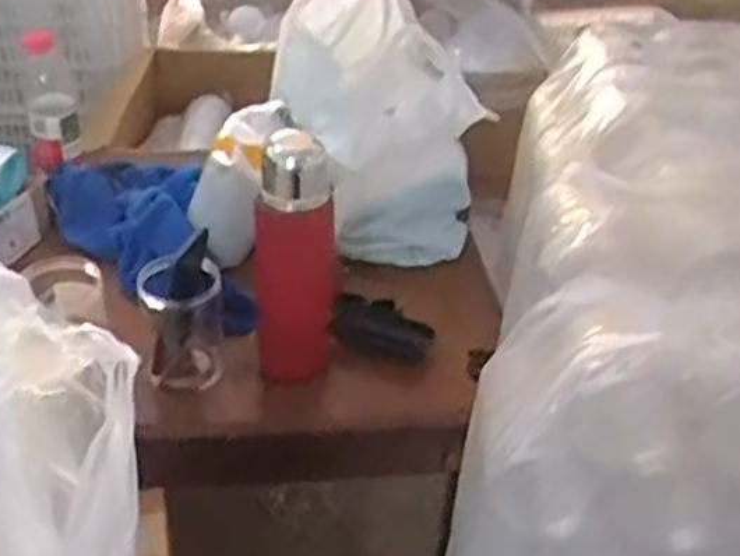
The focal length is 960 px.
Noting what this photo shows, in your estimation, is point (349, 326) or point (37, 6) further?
point (37, 6)

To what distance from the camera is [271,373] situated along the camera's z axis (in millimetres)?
1054

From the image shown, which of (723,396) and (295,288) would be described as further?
(295,288)

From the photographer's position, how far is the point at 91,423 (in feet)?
1.884

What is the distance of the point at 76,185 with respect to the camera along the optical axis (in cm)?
121.6

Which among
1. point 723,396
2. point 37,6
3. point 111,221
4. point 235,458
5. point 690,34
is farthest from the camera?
point 37,6

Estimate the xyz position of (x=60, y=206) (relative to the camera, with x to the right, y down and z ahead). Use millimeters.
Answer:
(-393, -91, 1208)

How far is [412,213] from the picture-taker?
1176 millimetres

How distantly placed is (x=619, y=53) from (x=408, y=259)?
1.159ft

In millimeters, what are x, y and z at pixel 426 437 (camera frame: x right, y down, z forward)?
(54, 154, 941)

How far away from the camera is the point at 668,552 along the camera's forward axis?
0.704 meters

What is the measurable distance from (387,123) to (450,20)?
3.279 feet

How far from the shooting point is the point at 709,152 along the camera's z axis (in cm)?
87.4

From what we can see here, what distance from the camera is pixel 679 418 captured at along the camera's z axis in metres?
0.647

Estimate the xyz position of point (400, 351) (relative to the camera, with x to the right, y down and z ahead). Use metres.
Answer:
(0.032, 0.079, 1.047)

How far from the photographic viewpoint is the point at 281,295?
100.5cm

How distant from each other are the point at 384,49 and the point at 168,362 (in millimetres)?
446

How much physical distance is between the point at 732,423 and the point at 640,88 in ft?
1.405

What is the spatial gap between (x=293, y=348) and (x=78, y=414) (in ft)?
1.560

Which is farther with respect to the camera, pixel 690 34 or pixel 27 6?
pixel 27 6

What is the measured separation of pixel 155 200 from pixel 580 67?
552mm

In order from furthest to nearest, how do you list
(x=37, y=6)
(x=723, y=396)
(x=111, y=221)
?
(x=37, y=6) → (x=111, y=221) → (x=723, y=396)

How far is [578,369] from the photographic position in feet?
2.139
